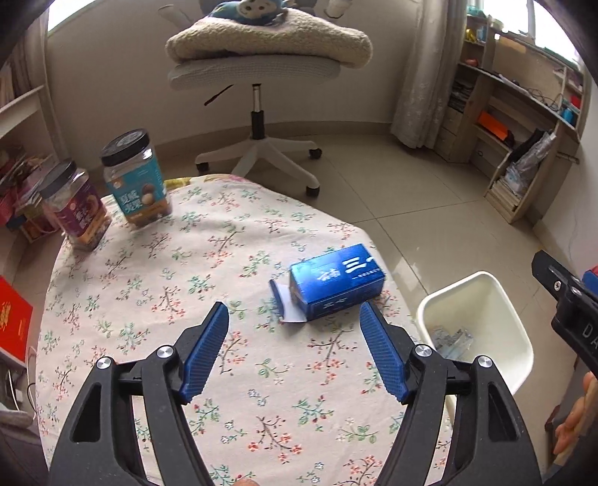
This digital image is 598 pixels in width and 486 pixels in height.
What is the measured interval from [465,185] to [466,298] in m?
1.101

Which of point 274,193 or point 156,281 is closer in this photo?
point 156,281

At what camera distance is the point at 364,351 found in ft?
0.796

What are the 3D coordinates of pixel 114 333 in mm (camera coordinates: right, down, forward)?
(-249, 119, 231)

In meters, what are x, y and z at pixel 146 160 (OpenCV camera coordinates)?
(-0.234, -0.137, 0.291)

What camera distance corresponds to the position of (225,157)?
88.0 centimetres

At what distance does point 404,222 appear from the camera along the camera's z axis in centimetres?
79.2

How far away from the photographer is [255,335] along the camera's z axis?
255 millimetres

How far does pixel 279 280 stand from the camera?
306 millimetres

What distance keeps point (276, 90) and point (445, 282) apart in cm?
118.0

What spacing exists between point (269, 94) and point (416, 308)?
3.892 ft

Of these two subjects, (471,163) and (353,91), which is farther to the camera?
(471,163)

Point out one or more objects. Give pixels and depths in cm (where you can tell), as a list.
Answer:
- blue carton (338,281): 26.0 cm
- floral tablecloth (179,284): 29.5 cm
- bin (497,295)

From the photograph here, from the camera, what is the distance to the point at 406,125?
1102 mm

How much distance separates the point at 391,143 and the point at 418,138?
0.192 meters

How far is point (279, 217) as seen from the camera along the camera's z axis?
411 mm

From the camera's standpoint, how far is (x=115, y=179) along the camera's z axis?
271mm

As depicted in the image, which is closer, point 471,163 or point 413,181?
point 413,181
